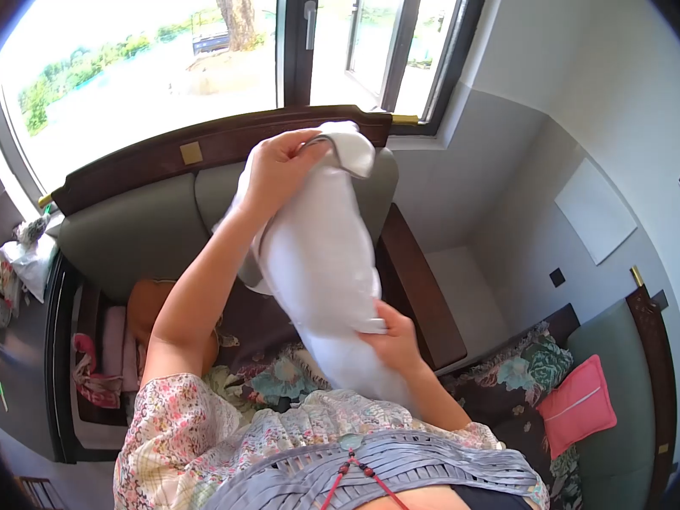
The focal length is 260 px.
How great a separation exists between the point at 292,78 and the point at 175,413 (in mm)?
836

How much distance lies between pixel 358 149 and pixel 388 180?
0.512m

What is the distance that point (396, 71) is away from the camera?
79.8 centimetres

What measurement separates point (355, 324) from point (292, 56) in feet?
2.408

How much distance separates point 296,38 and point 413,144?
654 mm

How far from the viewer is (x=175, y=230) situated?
690 millimetres

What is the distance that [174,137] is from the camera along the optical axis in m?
0.602

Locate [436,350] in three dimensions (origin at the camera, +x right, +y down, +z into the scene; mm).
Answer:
(320, 317, 785)

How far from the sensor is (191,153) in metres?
0.637

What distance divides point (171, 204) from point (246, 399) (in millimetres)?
661

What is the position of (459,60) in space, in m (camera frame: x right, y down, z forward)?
(0.430, -0.707, 0.675)

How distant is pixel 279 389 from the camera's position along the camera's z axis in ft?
2.474

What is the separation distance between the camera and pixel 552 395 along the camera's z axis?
0.738 meters

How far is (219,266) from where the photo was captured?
10.87 inches

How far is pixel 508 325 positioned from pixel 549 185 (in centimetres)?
83.2

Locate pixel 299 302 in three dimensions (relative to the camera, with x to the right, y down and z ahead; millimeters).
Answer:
(-59, 69, 369)

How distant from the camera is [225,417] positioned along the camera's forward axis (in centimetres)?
28.8

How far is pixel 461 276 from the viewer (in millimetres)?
1400
